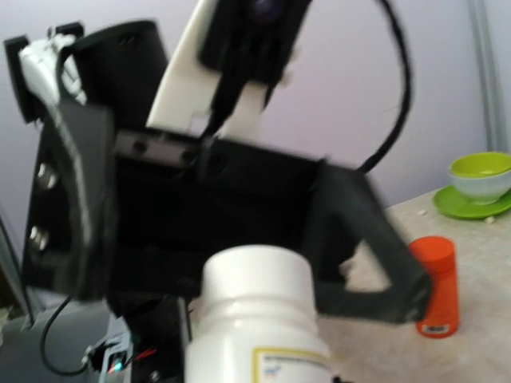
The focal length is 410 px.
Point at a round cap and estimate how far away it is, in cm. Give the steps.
Position in the image: (245, 271)
Edges: (203, 278), (311, 279)
Apparent size = √((311 − 203)² + (279 − 278)²) = 108 px
True size ≈ 2.6 cm
Distance from the camera = focal length × true size / apparent size = 410 × 2.6 / 108 = 9.9 cm
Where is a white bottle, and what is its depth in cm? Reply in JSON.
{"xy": [256, 337], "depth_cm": 7.7}
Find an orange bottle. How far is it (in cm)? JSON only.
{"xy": [435, 251], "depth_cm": 39.8}
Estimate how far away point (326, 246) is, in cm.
16.2
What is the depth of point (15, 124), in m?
0.62
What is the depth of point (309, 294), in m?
0.09
